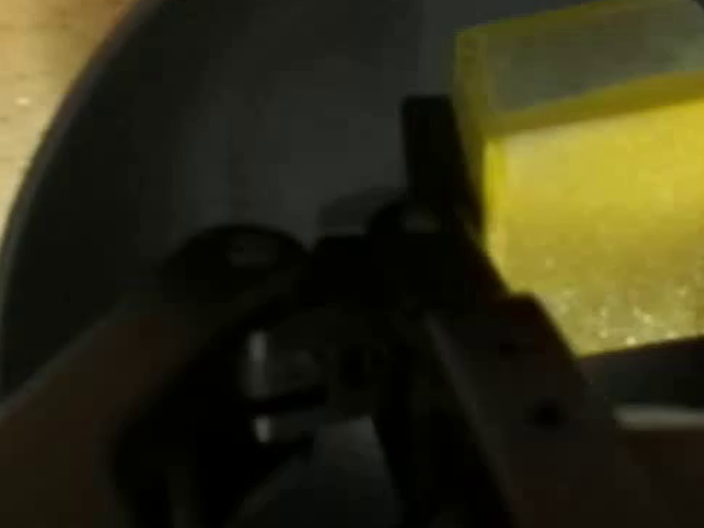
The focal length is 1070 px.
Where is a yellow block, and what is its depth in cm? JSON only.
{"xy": [610, 95], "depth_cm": 13.1}
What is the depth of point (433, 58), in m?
0.206
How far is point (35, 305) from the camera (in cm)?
16.9
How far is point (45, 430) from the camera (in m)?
0.090
